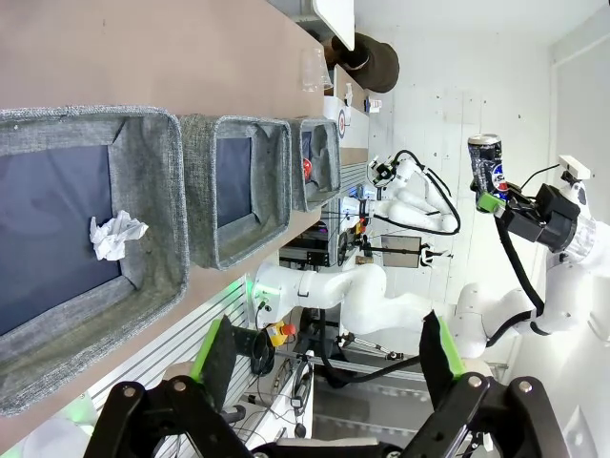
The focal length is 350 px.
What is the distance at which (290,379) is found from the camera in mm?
1195

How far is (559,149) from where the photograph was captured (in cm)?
265.5

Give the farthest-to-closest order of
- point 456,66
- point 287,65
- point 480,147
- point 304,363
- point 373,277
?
point 456,66
point 304,363
point 373,277
point 287,65
point 480,147

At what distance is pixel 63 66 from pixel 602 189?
2974 mm

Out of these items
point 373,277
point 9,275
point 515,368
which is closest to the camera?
point 9,275

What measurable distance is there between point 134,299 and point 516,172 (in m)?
3.570

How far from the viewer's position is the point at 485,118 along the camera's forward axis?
301.3 centimetres

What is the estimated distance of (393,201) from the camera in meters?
2.049

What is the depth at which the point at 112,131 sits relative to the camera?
0.340 metres

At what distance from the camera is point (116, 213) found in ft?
1.218

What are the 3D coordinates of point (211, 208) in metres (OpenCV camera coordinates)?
(-0.126, -0.033, 0.443)

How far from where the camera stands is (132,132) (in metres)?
0.356

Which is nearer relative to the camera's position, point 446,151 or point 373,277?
point 373,277

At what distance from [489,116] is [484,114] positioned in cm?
5.6

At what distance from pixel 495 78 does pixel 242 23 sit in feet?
10.654

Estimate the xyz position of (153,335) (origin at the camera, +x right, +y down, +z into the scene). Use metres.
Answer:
(-0.223, 0.148, 0.458)

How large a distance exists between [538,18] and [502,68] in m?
0.741

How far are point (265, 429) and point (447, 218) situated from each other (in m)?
1.529

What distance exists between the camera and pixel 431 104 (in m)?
3.194

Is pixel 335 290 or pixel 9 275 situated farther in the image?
pixel 335 290

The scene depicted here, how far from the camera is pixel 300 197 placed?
79.1 cm

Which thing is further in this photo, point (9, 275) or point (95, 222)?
point (95, 222)

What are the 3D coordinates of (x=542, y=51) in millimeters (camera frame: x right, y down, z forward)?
(2383, -1844, 2555)
